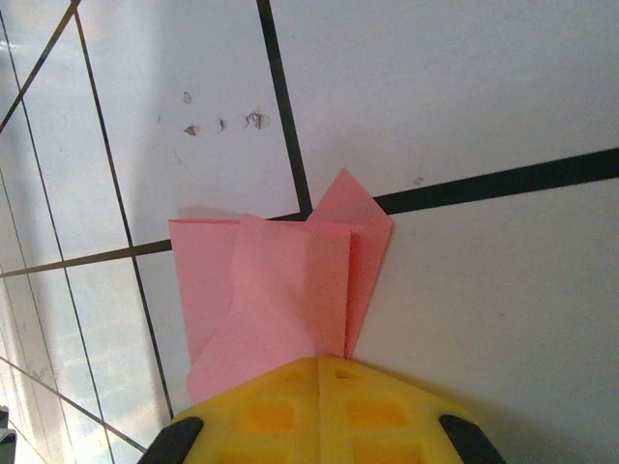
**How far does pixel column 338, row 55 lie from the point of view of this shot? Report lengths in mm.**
75 mm or so.

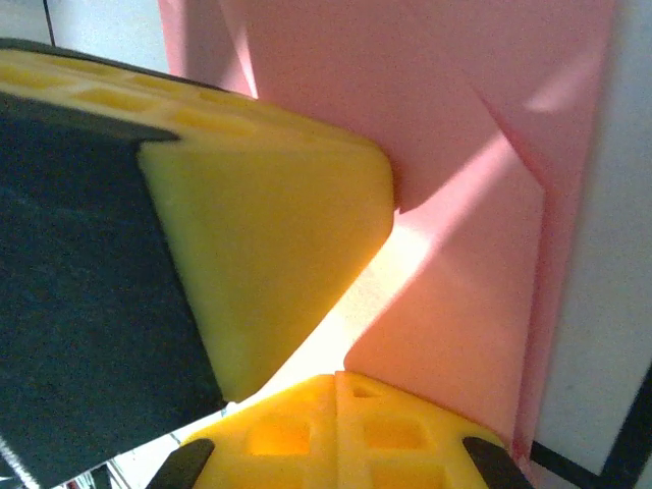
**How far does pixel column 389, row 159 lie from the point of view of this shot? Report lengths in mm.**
69 mm or so.

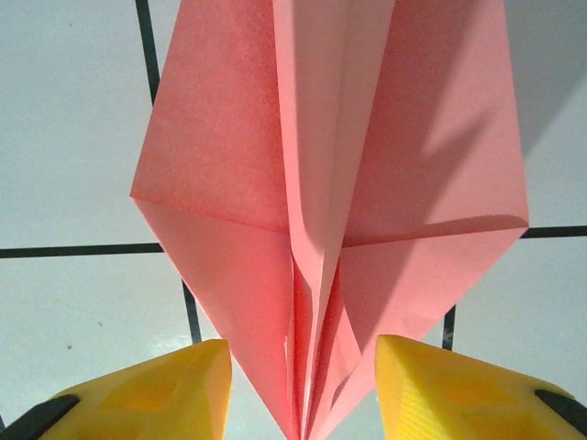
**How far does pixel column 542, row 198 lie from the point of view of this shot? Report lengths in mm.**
122 mm or so.

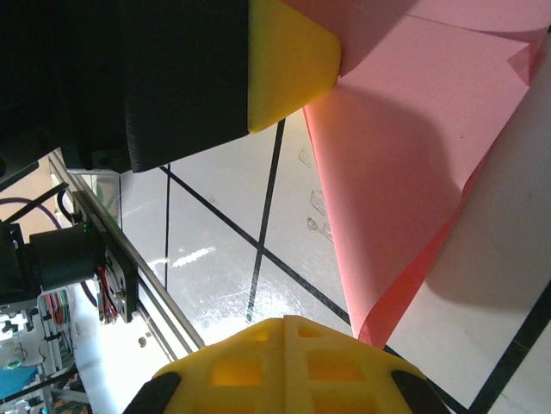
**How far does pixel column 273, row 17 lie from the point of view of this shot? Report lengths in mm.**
81 mm or so.

